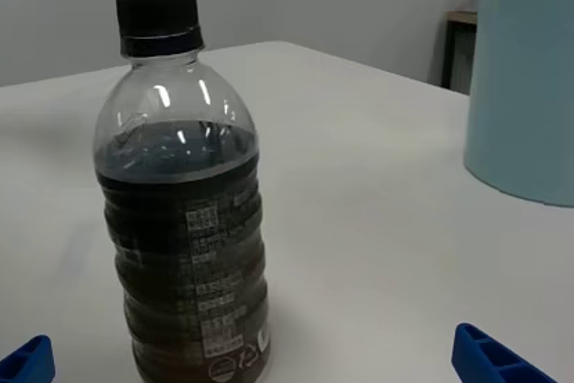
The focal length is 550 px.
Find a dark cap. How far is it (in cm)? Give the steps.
Location: (144, 24)
Edge pixels: (119, 25), (197, 17)
Size in pixels = √((197 - 119)² + (25 - 17)²) = 78 px
Physical size ≈ 2.8 cm
Depth = focal length · physical size / size in pixels = 550 · 2.8 / 78 = 19.7 cm
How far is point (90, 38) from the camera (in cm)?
133.1
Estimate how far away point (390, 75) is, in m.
0.750
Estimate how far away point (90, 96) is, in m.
0.750
